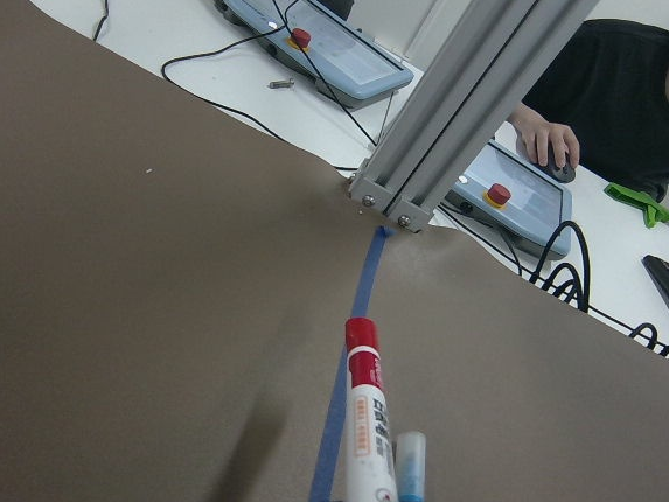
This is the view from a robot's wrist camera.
Question: In terms of depth, which comes first from the camera: the surface at x=639, y=227 or the surface at x=488, y=399?
Answer: the surface at x=488, y=399

Question: In terms of depth, which comes first from the camera: the surface at x=27, y=5 or the surface at x=596, y=174?
Answer: the surface at x=27, y=5

Question: In terms of depth, which comes first from the camera: the surface at x=648, y=391 or the surface at x=628, y=472?
Answer: the surface at x=628, y=472

Question: Estimate the camera's range to the surface at x=391, y=178. Use cm. Round it. Write numbers in words.
Answer: forty-one centimetres

